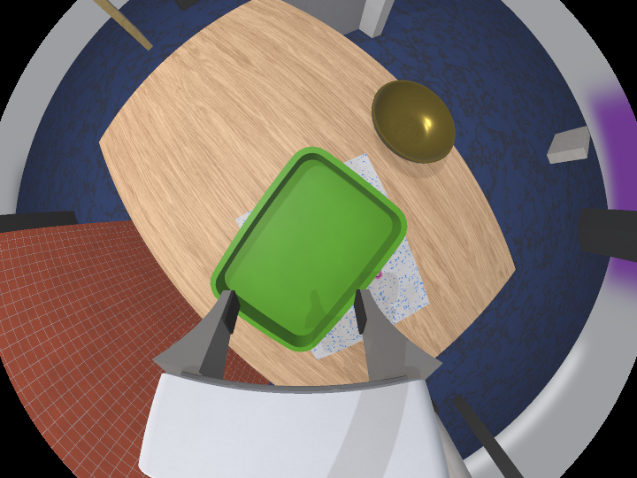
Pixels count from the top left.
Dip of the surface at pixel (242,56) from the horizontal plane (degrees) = 0°
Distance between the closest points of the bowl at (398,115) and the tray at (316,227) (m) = 0.055 m
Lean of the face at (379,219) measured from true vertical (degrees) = 90°
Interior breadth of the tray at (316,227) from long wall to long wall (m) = 0.155 m
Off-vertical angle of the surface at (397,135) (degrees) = 89°
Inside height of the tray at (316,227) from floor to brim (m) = 0.032 m
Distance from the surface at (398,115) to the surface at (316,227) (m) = 0.214 m
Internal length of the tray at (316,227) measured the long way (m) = 0.223 m
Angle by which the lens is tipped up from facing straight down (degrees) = 6°
